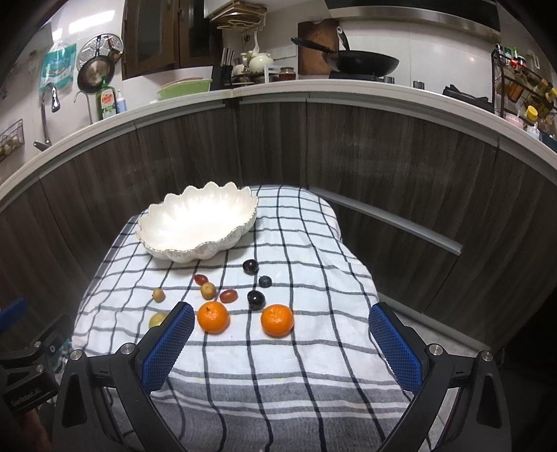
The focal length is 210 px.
How far away does the white scalloped bowl at pixel (198,226) sit from the point where this was shot? No need to be exact. Measured from the camera, the white scalloped bowl at pixel (198,226) is 494 mm away.
Depth estimate for the surface at (336,228), please. No need to be exact. The surface at (336,228) has a depth from the camera of 486 mm.
In this picture, how far from the camera is the wok at pixel (362,64)? No need to be exact. From the lens, the wok at pixel (362,64) is about 535 mm away.
I need the depth offset of the surface at (425,242) relative to the surface at (334,236), please. No need to be exact. Behind the surface at (334,236), at a greater camera distance, sits the surface at (425,242), by 107 mm.
